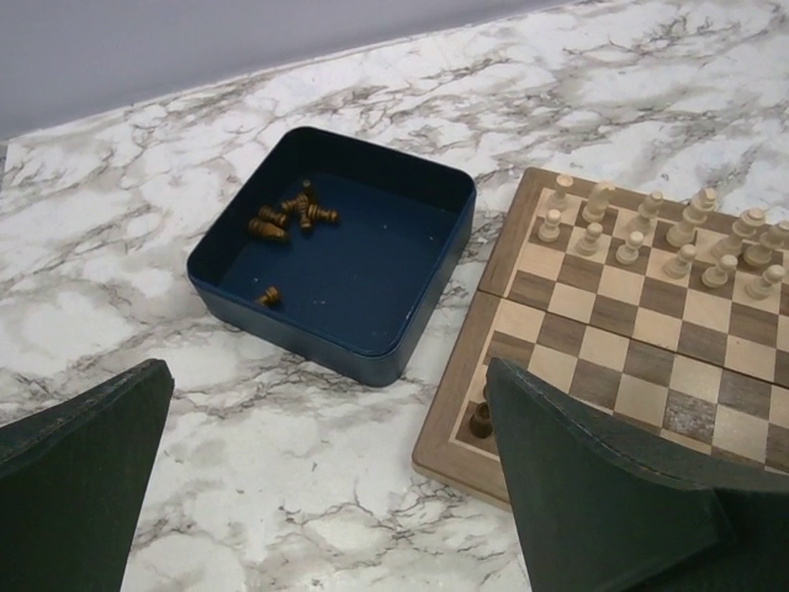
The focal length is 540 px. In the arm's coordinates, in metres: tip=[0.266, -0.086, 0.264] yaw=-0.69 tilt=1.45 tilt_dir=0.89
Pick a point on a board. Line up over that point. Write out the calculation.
Board: at (687, 357)
Where the gripper would land: (375, 535)
Error right in the image ≈ 0.226 m
Error up in the image ≈ 0.105 m
Image right, in the arm's axes = (cos(yaw), sin(yaw)) = (cos(-0.69), sin(-0.69)) = (0.771, -0.637)
Image up, in the arm's axes = (-sin(yaw), cos(yaw)) = (0.637, 0.771)
Move = error right × image right + error up × image up = 0.226 × (0.771, -0.637) + 0.105 × (0.637, 0.771) = (0.241, -0.063) m
Goal = tip + move = (0.266, -0.086) + (0.241, -0.063) = (0.507, -0.149) m
Distance to move = √(0.241² + (-0.063)²) = 0.249 m
Lined up before the move (within 0.02 m)? 0.249 ≥ 0.02, so no
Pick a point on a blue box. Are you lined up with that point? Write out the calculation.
Blue box: at (356, 274)
Where the gripper would land: (375, 535)
Error right in the image ≈ -0.008 m
Error up in the image ≈ 0.211 m
Image right, in the arm's axes = (cos(yaw), sin(yaw)) = (cos(-0.69), sin(-0.69)) = (0.771, -0.637)
Image up, in the arm's axes = (-sin(yaw), cos(yaw)) = (0.637, 0.771)
Move = error right × image right + error up × image up = -0.008 × (0.771, -0.637) + 0.211 × (0.637, 0.771) = (0.128, 0.168) m
Goal = tip + move = (0.266, -0.086) + (0.128, 0.168) = (0.394, 0.082) m
Distance to move = √(0.128² + 0.168²) = 0.211 m
Lined up (within 0.02 m)? 0.211 ≥ 0.02, so no
